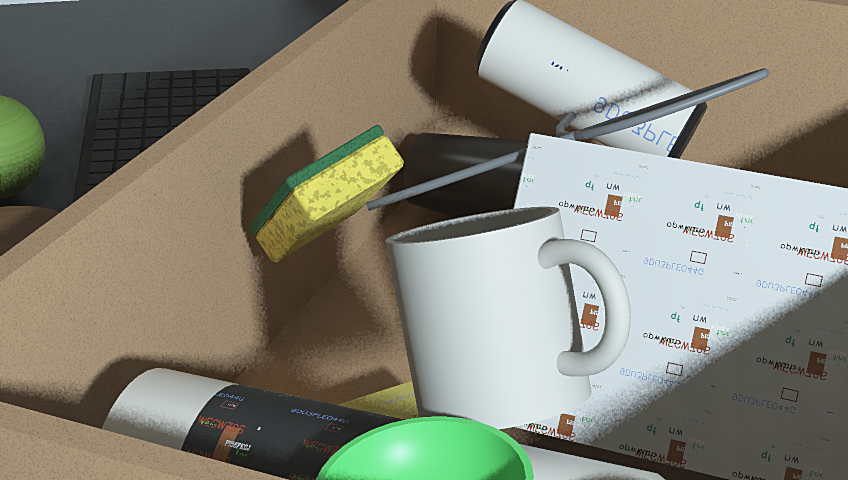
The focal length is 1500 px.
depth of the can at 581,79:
87.3cm.
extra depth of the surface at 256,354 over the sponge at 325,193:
14.6cm.
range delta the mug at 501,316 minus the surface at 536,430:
-16.9cm.
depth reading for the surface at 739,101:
100.5cm.
